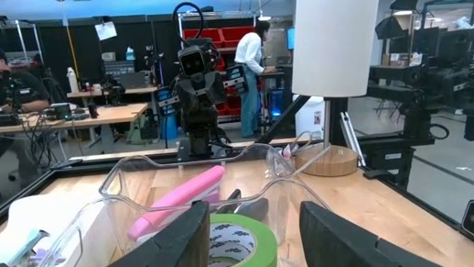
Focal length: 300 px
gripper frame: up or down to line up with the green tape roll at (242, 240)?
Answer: The gripper should go down.
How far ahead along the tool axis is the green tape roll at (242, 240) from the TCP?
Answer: 0.17m in the pointing direction.
